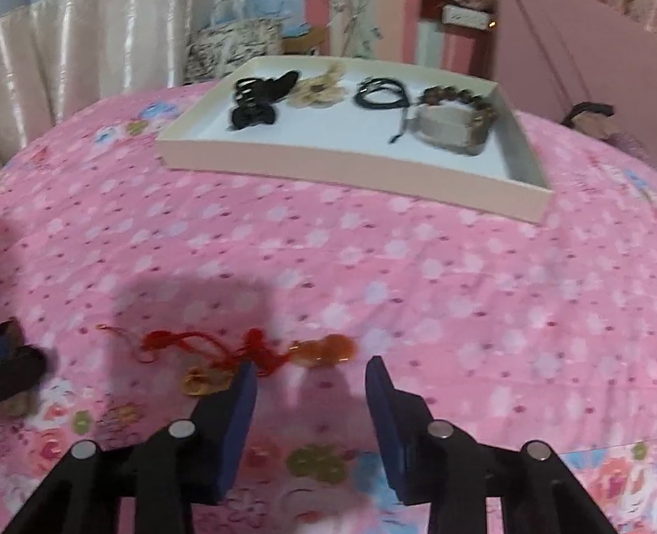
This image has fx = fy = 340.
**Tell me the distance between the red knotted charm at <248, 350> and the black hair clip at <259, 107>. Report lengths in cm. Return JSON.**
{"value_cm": 24.3}

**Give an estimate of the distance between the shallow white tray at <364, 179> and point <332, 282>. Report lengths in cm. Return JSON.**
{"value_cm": 9.2}

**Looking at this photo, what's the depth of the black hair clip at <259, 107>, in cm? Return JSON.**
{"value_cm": 30.4}

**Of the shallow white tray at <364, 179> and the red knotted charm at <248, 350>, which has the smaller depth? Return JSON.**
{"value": "red knotted charm"}

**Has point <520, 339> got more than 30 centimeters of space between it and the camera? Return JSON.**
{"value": false}

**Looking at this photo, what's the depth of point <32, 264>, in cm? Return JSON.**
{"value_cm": 20.6}

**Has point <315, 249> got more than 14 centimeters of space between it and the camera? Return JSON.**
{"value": true}

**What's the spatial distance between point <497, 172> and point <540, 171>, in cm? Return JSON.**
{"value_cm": 5.2}

